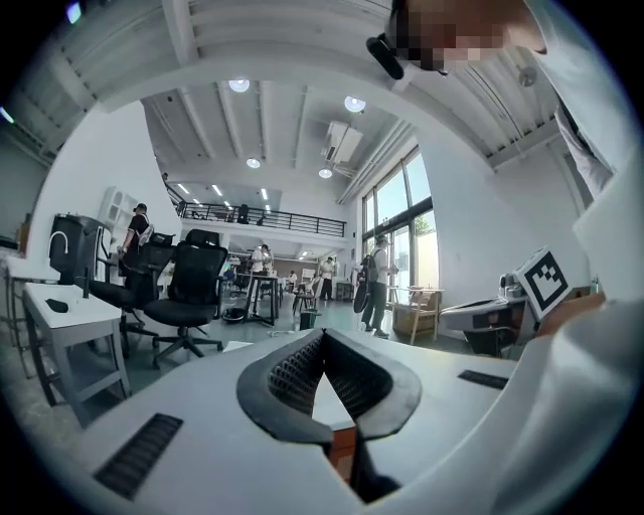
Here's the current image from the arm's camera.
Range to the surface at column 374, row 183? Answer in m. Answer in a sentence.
The depth of the surface at column 374, row 183 is 5.46 meters.
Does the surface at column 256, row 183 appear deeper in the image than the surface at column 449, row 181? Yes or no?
Yes.
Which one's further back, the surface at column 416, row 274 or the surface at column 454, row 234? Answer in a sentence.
Comparing the surface at column 416, row 274 with the surface at column 454, row 234, the object at greater depth is the surface at column 416, row 274.
